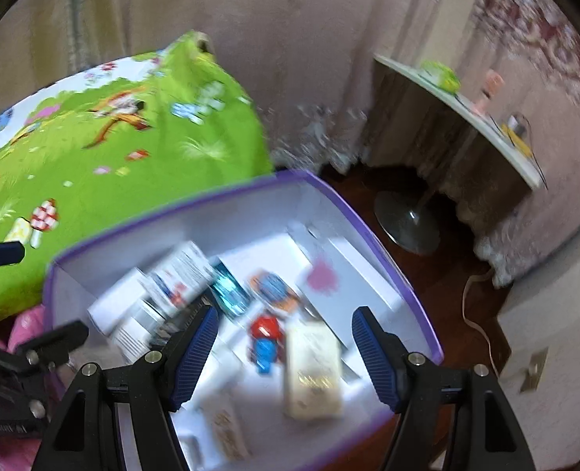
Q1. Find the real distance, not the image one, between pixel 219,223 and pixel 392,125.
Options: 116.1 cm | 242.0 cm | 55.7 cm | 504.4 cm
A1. 116.1 cm

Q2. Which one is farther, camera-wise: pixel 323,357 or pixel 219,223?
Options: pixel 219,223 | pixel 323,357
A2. pixel 219,223

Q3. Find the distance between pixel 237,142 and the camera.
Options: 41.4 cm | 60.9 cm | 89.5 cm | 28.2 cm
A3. 28.2 cm

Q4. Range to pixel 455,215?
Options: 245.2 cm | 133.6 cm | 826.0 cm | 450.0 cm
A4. 133.6 cm

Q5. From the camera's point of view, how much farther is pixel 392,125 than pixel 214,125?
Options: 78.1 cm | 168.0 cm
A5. 78.1 cm

